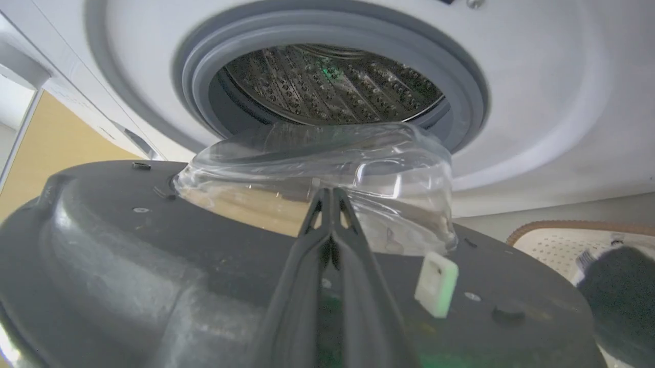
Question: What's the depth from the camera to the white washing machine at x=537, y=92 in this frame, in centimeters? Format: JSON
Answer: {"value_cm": 19.6}

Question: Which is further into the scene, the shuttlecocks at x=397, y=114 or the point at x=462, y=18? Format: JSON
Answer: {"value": null}

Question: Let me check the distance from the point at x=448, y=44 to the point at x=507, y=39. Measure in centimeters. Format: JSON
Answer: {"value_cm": 3.5}

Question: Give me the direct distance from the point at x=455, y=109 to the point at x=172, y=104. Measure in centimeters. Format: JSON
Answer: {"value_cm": 28.8}

